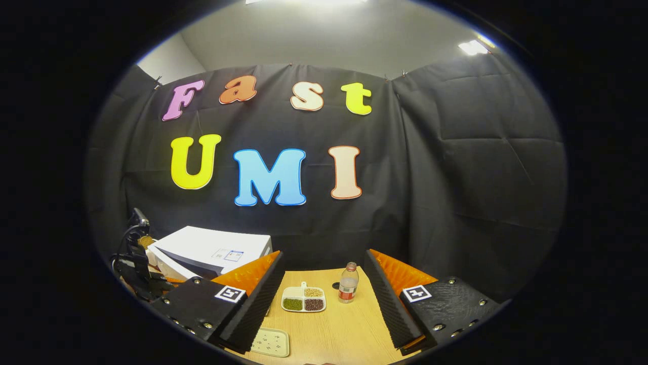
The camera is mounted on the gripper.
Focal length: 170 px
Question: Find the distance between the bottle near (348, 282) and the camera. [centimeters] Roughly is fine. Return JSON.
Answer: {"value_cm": 41}

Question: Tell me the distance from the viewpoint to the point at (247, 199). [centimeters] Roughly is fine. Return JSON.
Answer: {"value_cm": 70}

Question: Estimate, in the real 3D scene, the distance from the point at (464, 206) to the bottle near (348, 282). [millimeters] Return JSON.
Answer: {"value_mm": 585}

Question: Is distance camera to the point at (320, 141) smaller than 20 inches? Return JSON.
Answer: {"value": false}

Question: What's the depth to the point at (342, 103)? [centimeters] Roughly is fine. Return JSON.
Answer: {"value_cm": 82}

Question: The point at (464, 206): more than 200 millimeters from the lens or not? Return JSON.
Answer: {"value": true}

